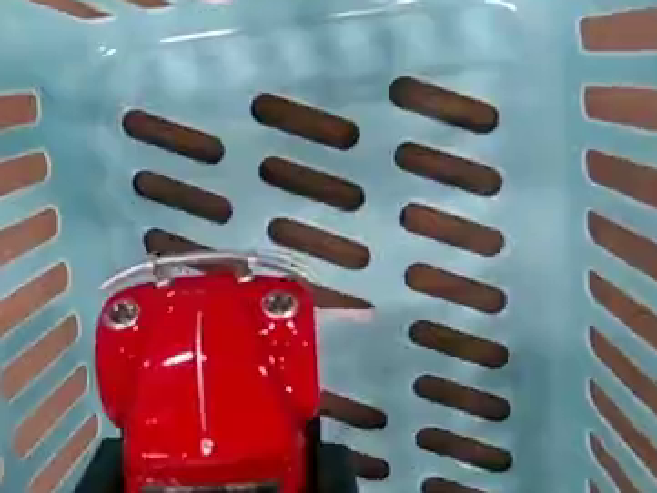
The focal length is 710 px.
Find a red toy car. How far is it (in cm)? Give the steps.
Location: (210, 402)
Opposite edges: (122, 463), (312, 463)
Span in pixels = 312 - 122 = 190 px
True span ~ 3.5 cm
Depth = focal length * true span / span in pixels = 710 * 3.5 / 190 = 13.1 cm
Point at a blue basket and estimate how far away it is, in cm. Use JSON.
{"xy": [461, 75], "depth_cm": 23.3}
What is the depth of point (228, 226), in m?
0.256
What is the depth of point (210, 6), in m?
0.217
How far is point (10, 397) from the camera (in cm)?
20.7
